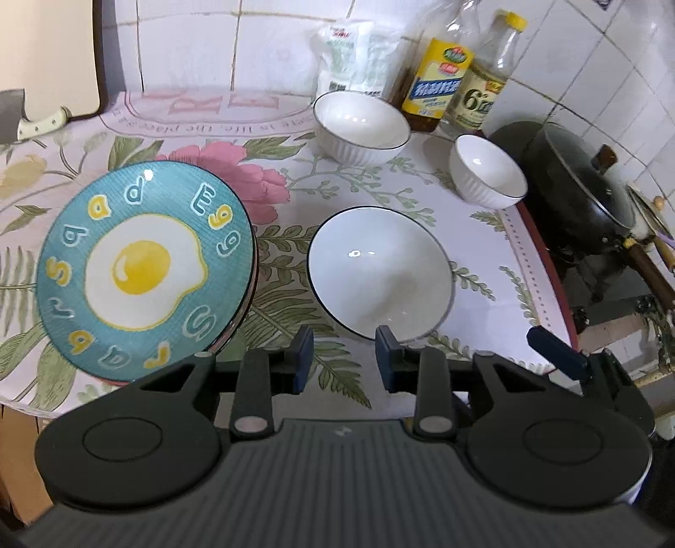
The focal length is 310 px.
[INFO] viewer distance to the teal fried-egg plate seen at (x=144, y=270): 229 millimeters
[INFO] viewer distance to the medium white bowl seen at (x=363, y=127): 389 millimeters
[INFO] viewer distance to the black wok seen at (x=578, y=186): 365 millimeters
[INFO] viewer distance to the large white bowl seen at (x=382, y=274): 288 millimeters
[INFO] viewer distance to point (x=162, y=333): 208 millimeters
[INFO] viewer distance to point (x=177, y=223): 257 millimeters
